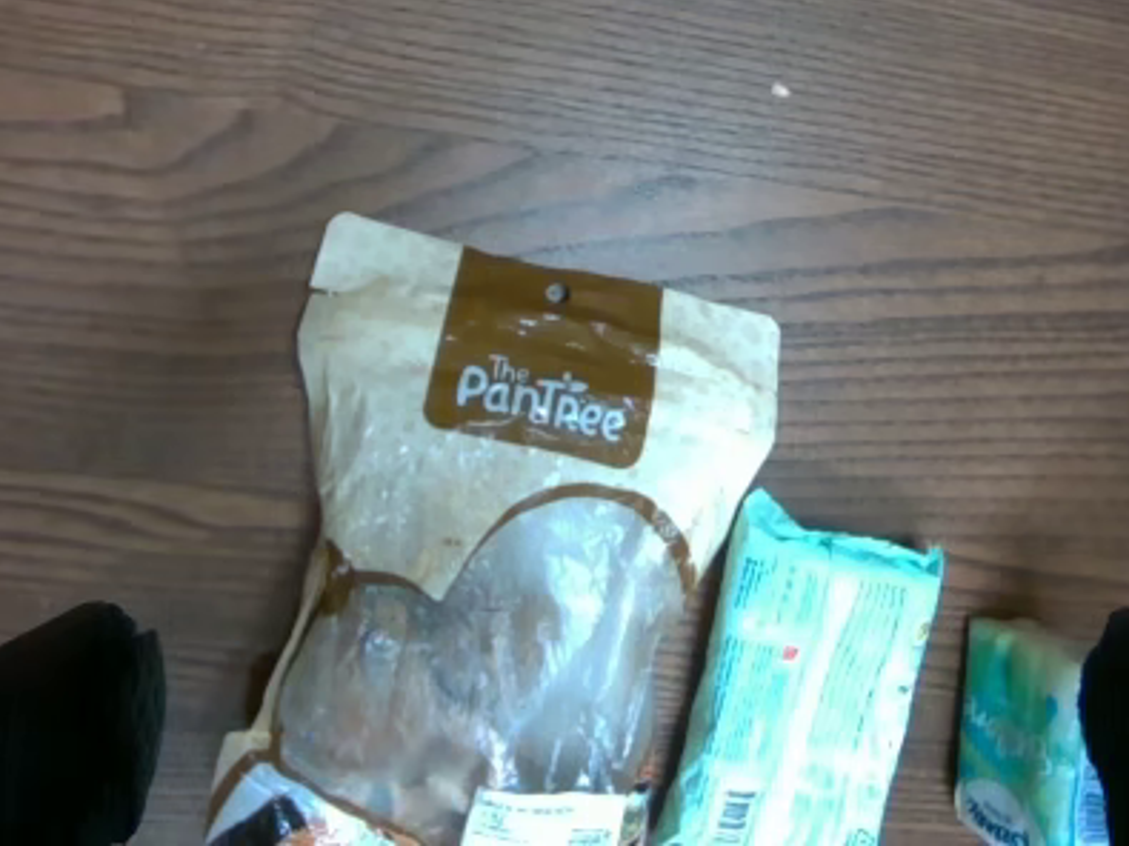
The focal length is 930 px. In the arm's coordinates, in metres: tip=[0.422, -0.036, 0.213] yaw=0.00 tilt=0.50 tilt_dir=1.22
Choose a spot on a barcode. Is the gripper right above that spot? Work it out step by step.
Barcode: at (738, 801)
Where the gripper would land: (473, 451)
Gap right in the picture ~ 0.088 m
Gap up in the picture ~ -0.117 m
Picture right, in the arm's axes = (cos(yaw), sin(yaw)) = (cos(0.00), sin(0.00)) = (1.000, 0.000)
Picture up, in the arm's axes = (-sin(yaw), cos(yaw)) = (0.000, 1.000)
Move = gap right * picture right + gap up * picture up = 0.088 * (1.000, 0.000) + (-0.117) * (0.000, 1.000) = (0.088, -0.117) m
Goal = tip + move = (0.422, -0.036) + (0.088, -0.117) = (0.510, -0.153) m
Length of the move = sqrt(0.088**2 + (-0.117)**2) = 0.146 m
Lined up (within 0.02 m)? 0.146 >= 0.02, so no
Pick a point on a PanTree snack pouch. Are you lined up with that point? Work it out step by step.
PanTree snack pouch: at (547, 401)
Where the gripper would land: (473, 451)
Gap right in the picture ~ 0.023 m
Gap up in the picture ~ 0.015 m
Picture right, in the arm's axes = (cos(yaw), sin(yaw)) = (cos(0.00), sin(0.00)) = (1.000, 0.000)
Picture up, in the arm's axes = (-sin(yaw), cos(yaw)) = (0.000, 1.000)
Move = gap right * picture right + gap up * picture up = 0.023 * (1.000, 0.000) + 0.015 * (0.000, 1.000) = (0.023, 0.015) m
Goal = tip + move = (0.422, -0.036) + (0.023, 0.015) = (0.445, -0.021) m
Length of the move = sqrt(0.023**2 + 0.015**2) = 0.027 m
Lined up (within 0.02 m)? 0.027 >= 0.02, so no
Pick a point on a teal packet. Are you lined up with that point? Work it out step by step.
Teal packet: at (827, 607)
Where the gripper would land: (473, 451)
Gap right in the picture ~ 0.116 m
Gap up in the picture ~ -0.053 m
Picture right, in the arm's axes = (cos(yaw), sin(yaw)) = (cos(0.00), sin(0.00)) = (1.000, 0.000)
Picture up, in the arm's axes = (-sin(yaw), cos(yaw)) = (0.000, 1.000)
Move = gap right * picture right + gap up * picture up = 0.116 * (1.000, 0.000) + (-0.053) * (0.000, 1.000) = (0.116, -0.053) m
Goal = tip + move = (0.422, -0.036) + (0.116, -0.053) = (0.538, -0.089) m
Length of the move = sqrt(0.116**2 + (-0.053)**2) = 0.128 m
Lined up (within 0.02 m)? 0.128 >= 0.02, so no
